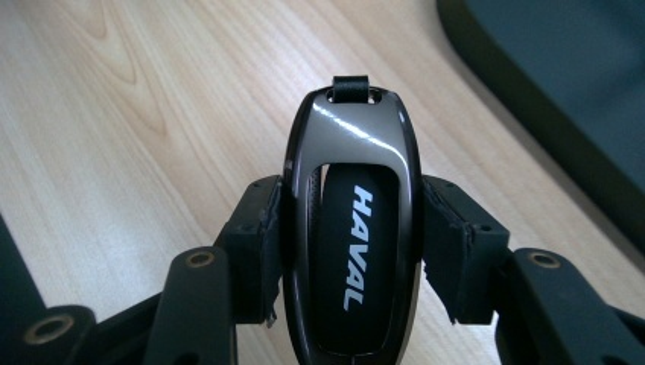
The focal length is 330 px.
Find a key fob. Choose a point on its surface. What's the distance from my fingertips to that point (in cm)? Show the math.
Where the fingertips would meet: pixel (348, 201), depth ~ 11.2 cm
Key fob: pixel (352, 213), depth ~ 8.3 cm
Forward = object depth - fingertip depth = 8.3 - 11.2 = -2.9 cm
Right of the fingertips ~ -0.1 cm
Down from the fingertips ~ 0.1 cm
Total distance = sqrt(forward**2 + right**2 + down**2) = sqrt((-2.9)**2 + (-0.1)**2 + 0.1**2) = 2.9 cm
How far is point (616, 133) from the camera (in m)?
0.18
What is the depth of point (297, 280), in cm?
8.2
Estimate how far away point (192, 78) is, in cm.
19.8
